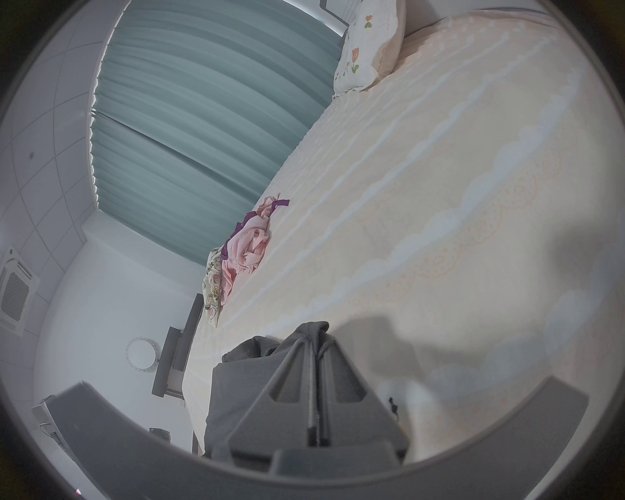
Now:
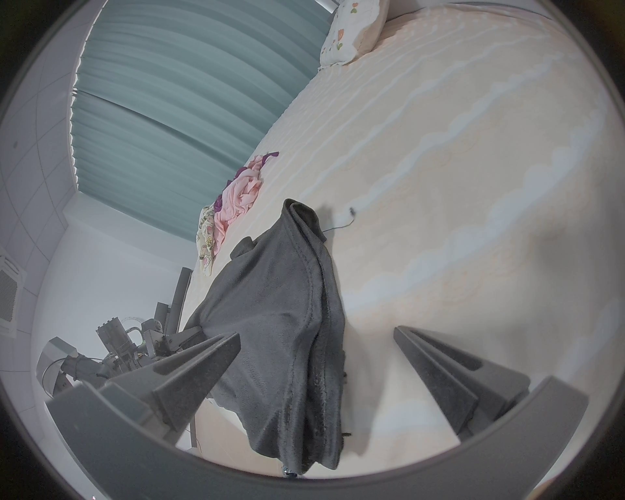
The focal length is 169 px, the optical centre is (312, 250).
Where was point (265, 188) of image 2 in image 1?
[271, 250]
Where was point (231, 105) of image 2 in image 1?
[246, 137]
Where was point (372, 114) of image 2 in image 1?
[430, 179]
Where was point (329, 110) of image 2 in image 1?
[351, 152]
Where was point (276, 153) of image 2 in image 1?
[287, 201]
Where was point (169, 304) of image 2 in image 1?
[181, 329]
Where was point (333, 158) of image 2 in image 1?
[363, 256]
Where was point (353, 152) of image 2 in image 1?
[402, 263]
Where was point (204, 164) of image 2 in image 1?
[220, 194]
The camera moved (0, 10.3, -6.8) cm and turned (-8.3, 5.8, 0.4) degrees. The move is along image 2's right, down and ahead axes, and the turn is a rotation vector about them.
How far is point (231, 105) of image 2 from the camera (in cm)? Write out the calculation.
Same point in image 1: (246, 137)
Lens distortion: too large to triangulate
Depth ≈ 106.0 cm
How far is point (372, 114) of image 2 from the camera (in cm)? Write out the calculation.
Same point in image 1: (430, 179)
Lens distortion: too large to triangulate
Depth ≈ 16.9 cm
